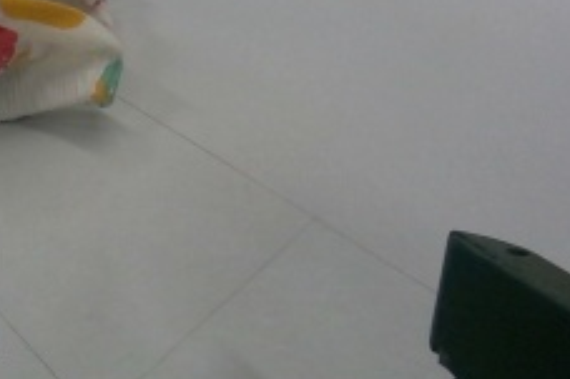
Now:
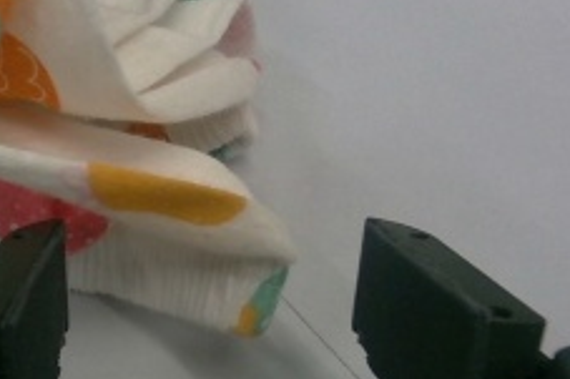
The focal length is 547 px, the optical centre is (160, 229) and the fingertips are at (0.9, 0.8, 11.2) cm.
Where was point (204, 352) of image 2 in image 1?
[86, 128]
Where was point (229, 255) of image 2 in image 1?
[84, 52]
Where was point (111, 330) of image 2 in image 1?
[30, 140]
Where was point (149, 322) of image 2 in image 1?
[51, 127]
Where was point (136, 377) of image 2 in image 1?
[49, 167]
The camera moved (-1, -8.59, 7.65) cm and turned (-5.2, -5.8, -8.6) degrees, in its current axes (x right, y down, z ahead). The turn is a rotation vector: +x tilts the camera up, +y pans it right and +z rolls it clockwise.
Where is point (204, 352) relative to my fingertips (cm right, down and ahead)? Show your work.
Same point in image 1: (86, 128)
Lens distortion: small
Corrected for the turn = (86, 128) rotated by (5.2, 5.8, 8.6) degrees = (161, 71)
Disparity in y = 71 − 352 = -281 px
Pixels from centre = 71 − 229 = -158 px
Depth = (focal length × move down − pixels from centre × move ahead) ÷ disparity = (547 × (-8.59) − (-158) × 7.65) ÷ (-281) = (-4698.73 − (-1208.7)) ÷ (-281) = -3490.03 ÷ (-281) = 12.4 cm
Right of the camera = (x − centre x) × depth ÷ focal length = (204 − 160) × 12.4 ÷ 547 = 1.0 cm
Down from the camera = (y − centre y) × depth ÷ focal length = (352 − 229) × 12.4 ÷ 547 = 2.8 cm
Offset = (right, down, depth) − fingertips = (1.0, 2.8, 12.4) − (0.9, 0.8, 11.2) = (0.1, 2.0, 1.2) cm
Between the fingers? no
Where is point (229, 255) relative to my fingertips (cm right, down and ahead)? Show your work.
Same point in image 1: (84, 52)
Lens distortion: small
Corrected for the turn = (84, 52) rotated by (5.2, 5.8, 8.6) degrees = (170, -9)
Disparity in y = -9 − 255 = -264 px
Pixels from centre = -9 − 229 = -238 px
Depth = (focal length × move down − pixels from centre × move ahead) ÷ disparity = (547 × (-8.59) − (-238) × 7.65) ÷ (-264) = (-4698.73 − (-1820.7)) ÷ (-264) = -2878.03 ÷ (-264) = 10.9 cm
Right of the camera = (x − centre x) × depth ÷ focal length = (229 − 160) × 10.9 ÷ 547 = 1.4 cm
Down from the camera = (y − centre y) × depth ÷ focal length = (255 − 229) × 10.9 ÷ 547 = 0.5 cm
Offset = (right, down, depth) − fingertips = (1.4, 0.5, 10.9) − (0.9, 0.8, 11.2) = (0.5, -0.3, -0.3) cm
Between the fingers? yes
